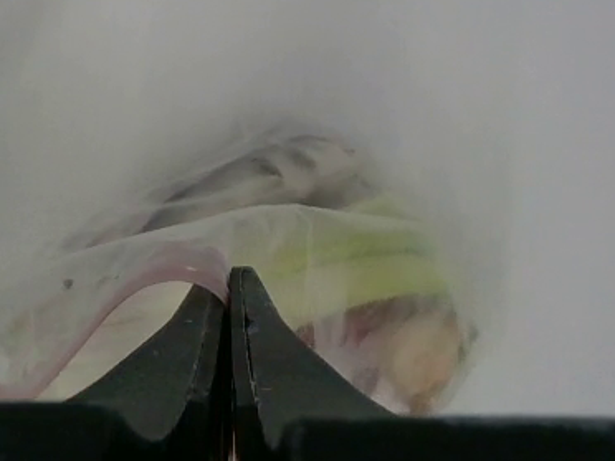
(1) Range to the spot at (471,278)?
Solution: The spot at (471,278) sits about 46.0 centimeters away.
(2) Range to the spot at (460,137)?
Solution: The spot at (460,137) sits about 47.0 centimeters away.
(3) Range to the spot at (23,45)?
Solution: The spot at (23,45) sits about 42.2 centimeters away.
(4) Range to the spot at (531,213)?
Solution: The spot at (531,213) sits about 47.3 centimeters away.
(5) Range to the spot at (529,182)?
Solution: The spot at (529,182) sits about 47.6 centimeters away.
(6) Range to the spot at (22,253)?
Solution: The spot at (22,253) sits about 40.8 centimeters away.
